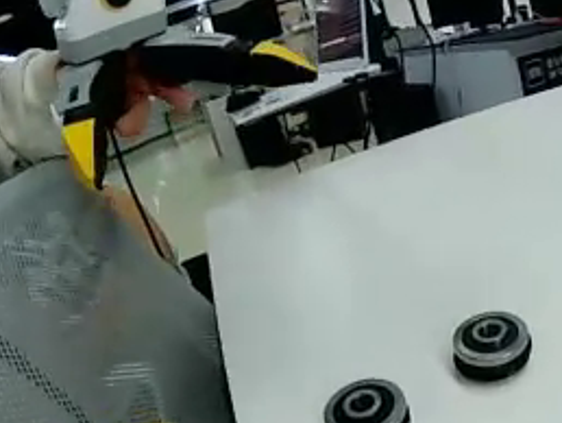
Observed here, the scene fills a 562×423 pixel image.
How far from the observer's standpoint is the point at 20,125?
33.8 cm

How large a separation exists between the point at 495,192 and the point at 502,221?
2.64 inches

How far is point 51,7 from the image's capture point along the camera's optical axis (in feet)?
0.893

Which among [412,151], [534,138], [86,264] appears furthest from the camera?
[412,151]

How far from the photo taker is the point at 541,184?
0.403m

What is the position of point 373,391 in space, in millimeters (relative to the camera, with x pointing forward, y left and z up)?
(215, -44, -90)

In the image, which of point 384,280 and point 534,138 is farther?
point 534,138

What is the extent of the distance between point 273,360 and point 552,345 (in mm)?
179

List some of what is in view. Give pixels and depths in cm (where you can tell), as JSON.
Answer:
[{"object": "wheels", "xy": [367, 415], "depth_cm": 20.1}, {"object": "grey mesh chair", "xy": [11, 317]}]

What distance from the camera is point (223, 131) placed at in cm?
455.4

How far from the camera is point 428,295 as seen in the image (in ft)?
1.008

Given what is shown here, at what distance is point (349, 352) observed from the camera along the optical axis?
0.282 metres

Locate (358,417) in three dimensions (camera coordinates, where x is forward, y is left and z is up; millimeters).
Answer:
(201, -34, -98)

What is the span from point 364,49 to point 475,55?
1.741 metres

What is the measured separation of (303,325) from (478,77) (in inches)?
90.04

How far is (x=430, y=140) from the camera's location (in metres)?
0.662

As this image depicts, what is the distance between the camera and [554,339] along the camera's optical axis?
0.720ft

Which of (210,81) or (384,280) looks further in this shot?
(384,280)
